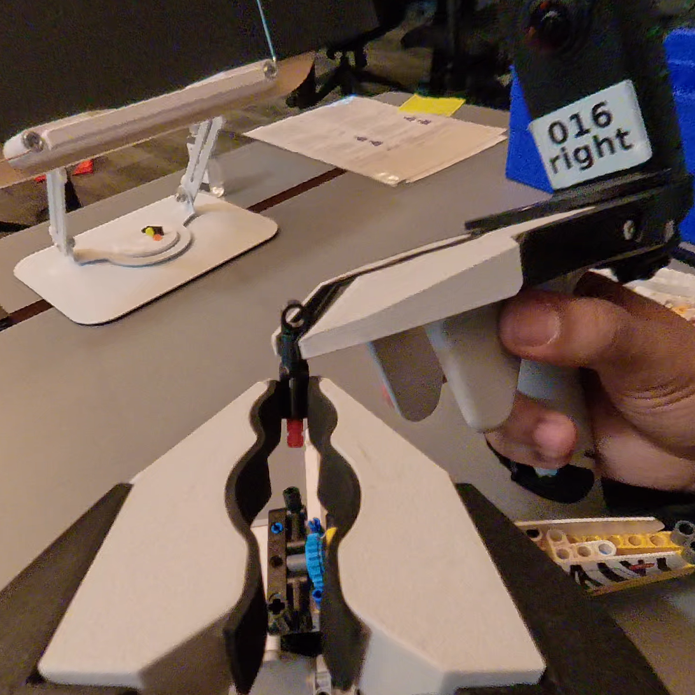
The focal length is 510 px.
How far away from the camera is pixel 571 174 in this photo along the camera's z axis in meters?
0.238

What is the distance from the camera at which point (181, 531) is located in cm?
7.8

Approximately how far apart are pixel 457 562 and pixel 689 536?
7.07 inches

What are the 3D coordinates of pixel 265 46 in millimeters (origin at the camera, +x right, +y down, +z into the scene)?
(-68, -225, 442)

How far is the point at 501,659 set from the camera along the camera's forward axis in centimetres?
6.2

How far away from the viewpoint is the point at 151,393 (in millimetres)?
351

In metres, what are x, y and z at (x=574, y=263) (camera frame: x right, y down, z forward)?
(0.063, -0.021, 0.159)

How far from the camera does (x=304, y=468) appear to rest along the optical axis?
29.5 cm

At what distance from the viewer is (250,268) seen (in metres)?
0.485

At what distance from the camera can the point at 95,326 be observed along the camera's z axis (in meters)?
0.418

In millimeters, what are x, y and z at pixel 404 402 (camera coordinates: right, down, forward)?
(20, 23, 192)

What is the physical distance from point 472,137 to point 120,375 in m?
0.553

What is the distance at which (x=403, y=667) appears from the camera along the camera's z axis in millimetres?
61

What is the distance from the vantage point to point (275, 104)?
3482 mm
